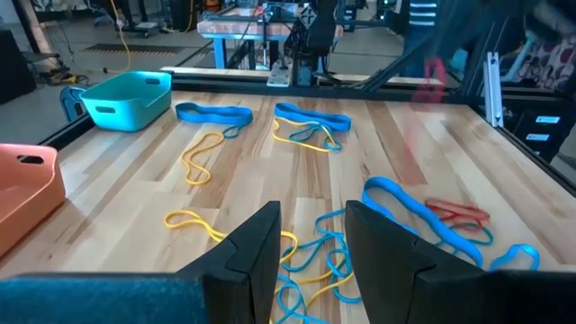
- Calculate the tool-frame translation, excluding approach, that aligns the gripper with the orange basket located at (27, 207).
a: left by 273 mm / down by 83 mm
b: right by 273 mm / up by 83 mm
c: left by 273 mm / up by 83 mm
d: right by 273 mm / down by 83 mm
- a: left by 273 mm / down by 83 mm
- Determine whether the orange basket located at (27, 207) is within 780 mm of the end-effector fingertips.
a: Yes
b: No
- a: Yes
